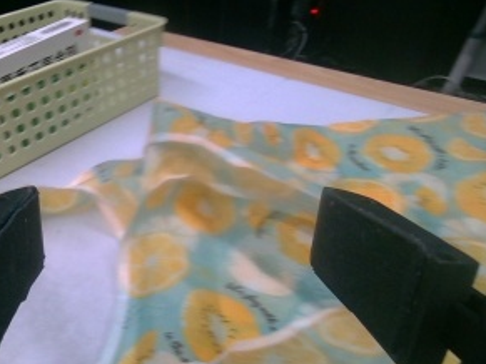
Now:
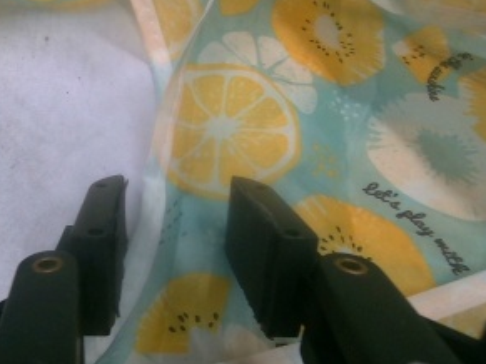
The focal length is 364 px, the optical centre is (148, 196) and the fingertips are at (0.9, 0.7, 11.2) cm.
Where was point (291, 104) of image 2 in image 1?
[184, 246]
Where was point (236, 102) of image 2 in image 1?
[156, 247]
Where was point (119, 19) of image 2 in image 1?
[97, 217]
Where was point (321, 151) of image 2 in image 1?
[202, 268]
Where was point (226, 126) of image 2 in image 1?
[152, 259]
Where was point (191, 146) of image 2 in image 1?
[138, 275]
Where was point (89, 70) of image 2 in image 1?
[82, 245]
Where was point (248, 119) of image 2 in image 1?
[162, 253]
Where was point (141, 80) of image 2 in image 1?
[110, 247]
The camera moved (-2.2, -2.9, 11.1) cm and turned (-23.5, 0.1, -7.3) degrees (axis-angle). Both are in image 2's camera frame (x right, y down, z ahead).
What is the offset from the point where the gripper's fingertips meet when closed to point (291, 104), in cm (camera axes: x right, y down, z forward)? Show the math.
In image 1: (184, 246)
Lens distortion: small
Without the rotation = (184, 246) rotated by (23.5, -0.1, 7.3) degrees = (187, 99)
Disparity in x = 187 − 291 = -104 px
Pixels from centre = 187 − 148 = 39 px
Depth = (focal length × move right − pixels from centre × move ahead) / disparity = (364 × (-2.2) − 39 × 11.1) / (-104) = (-800.8 − 432.9) / (-104) = -1233.7 / (-104) = 11.9 cm
Right of the camera = (x − centre x) × depth / focal length = (291 − 148) × 11.9 / 364 = 4.7 cm
Down from the camera = (y − centre y) × depth / focal length = (104 − 196) × 11.9 / 364 = -3.0 cm
Offset = (right, down, depth) − fingertips = (4.7, -3.0, 11.9) − (0.9, 0.7, 11.2) = (3.8, -3.7, 0.7) cm
Is that point where the fingertips would close? no
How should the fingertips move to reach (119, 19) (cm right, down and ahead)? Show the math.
In image 1: (97, 217)
Lens distortion: small
Without the rotation = (97, 217) rotated by (23.5, -0.1, 7.3) degrees = (101, 55)
Disparity in y = 55 − 19 = 36 px
Pixels from centre = 55 − 196 = -141 px
Depth = (focal length × move down − pixels from centre × move ahead) / disparity = (364 × (-2.9) − (-141) × 11.1) / 36 = (-1055.6 − (-1565.1)) / 36 = 509.5 / 36 = 14.2 cm
Right of the camera = (x − centre x) × depth / focal length = (119 − 148) × 14.2 / 364 = -1.1 cm
Down from the camera = (y − centre y) × depth / focal length = (19 − 196) × 14.2 / 364 = -6.9 cm
Offset = (right, down, depth) − fingertips = (-1.1, -6.9, 14.2) − (0.9, 0.7, 11.2) = (-2.0, -7.6, 3.0) cm
Is that point where the fingertips would close? no
